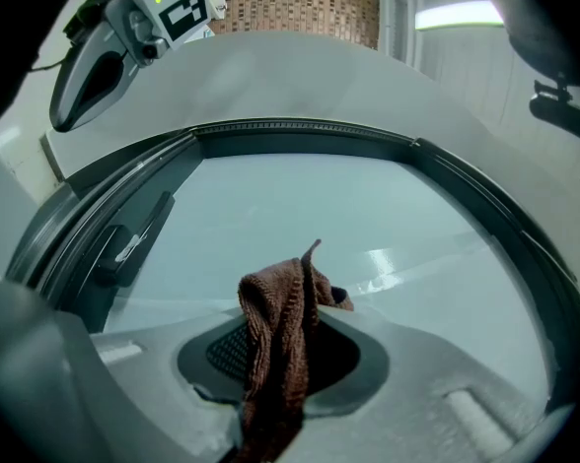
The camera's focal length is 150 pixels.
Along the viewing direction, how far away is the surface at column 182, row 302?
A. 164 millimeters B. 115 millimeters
B
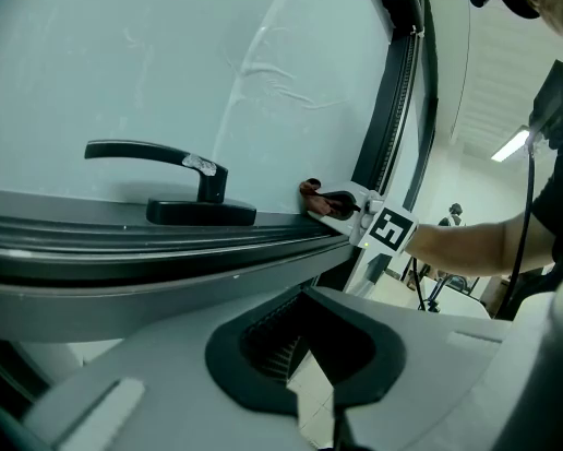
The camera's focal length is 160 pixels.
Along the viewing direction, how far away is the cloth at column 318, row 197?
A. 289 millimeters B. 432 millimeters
A
